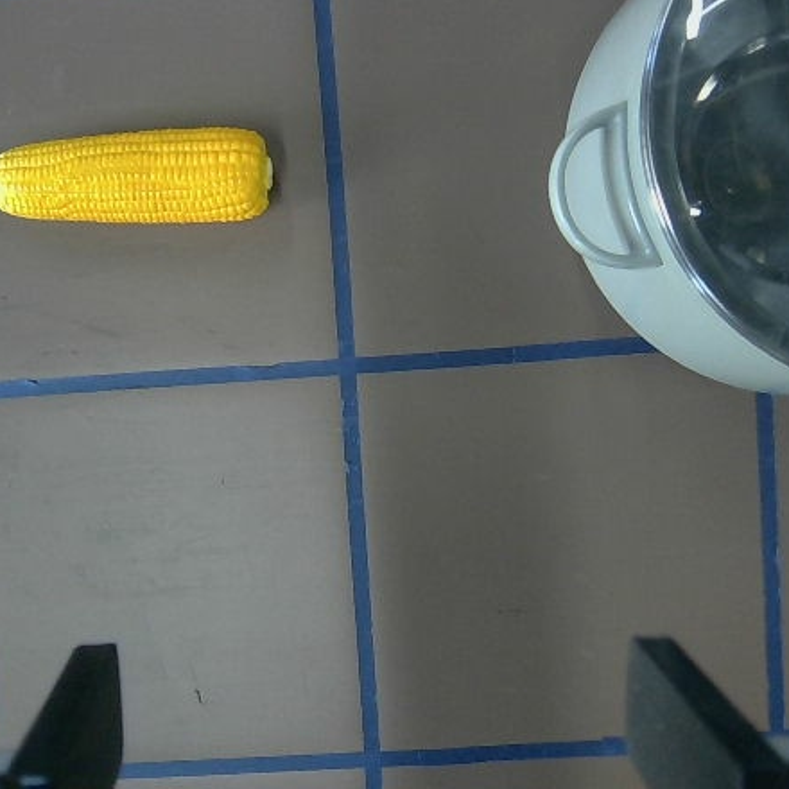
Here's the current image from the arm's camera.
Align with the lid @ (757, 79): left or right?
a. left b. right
b.

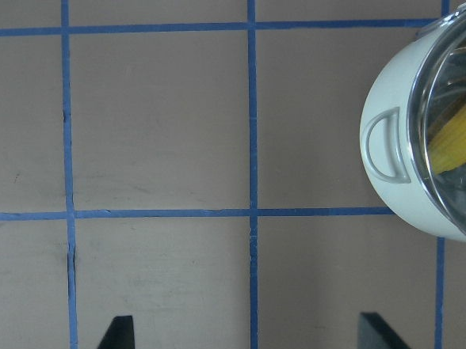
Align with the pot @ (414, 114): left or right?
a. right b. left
a.

